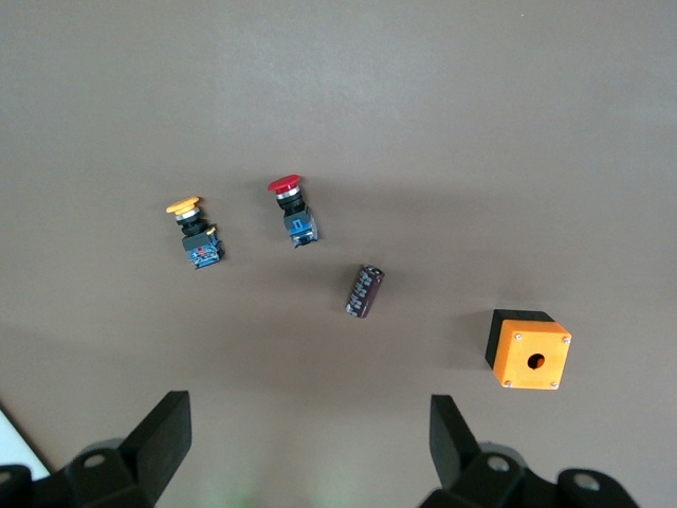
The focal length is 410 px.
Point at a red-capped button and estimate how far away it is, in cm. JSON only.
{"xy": [291, 212], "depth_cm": 47.0}
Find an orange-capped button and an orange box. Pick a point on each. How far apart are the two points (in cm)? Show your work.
Orange-capped button: at (194, 234), depth ≈ 47.9 cm
Orange box: at (527, 351), depth ≈ 48.7 cm
Difference in the image plane ≈ 41.9 cm
Depth difference = 48.7 − 47.9 = 0.8 cm
Straight-line distance = √(difference in the image plane² + depth difference²) = √(41.9² + 0.8²) = 41.9 cm
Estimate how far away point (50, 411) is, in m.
0.579
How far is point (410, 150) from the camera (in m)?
0.477
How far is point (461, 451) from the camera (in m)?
0.115
